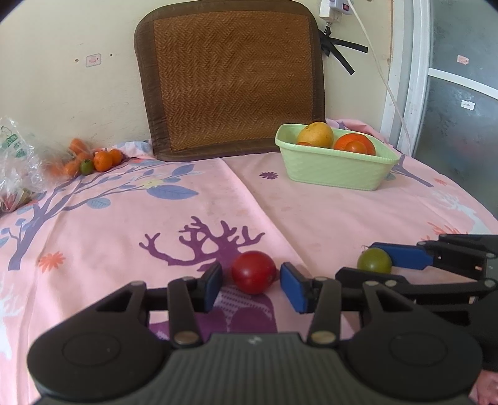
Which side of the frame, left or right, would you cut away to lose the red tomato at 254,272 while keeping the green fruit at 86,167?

right

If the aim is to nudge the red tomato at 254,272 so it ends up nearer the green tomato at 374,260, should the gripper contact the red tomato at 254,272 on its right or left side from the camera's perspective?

left

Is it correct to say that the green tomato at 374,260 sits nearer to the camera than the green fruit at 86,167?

yes

